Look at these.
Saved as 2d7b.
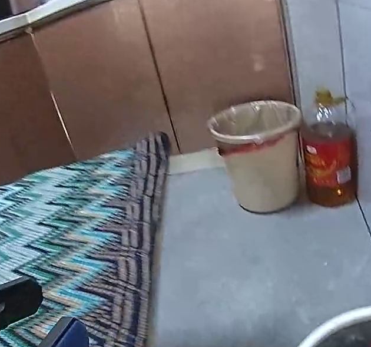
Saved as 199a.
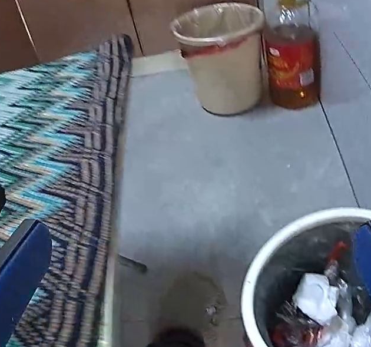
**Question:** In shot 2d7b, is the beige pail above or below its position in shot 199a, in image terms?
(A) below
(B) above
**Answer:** A

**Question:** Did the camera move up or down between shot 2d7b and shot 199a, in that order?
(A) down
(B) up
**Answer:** A

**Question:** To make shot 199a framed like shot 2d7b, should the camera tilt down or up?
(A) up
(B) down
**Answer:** A

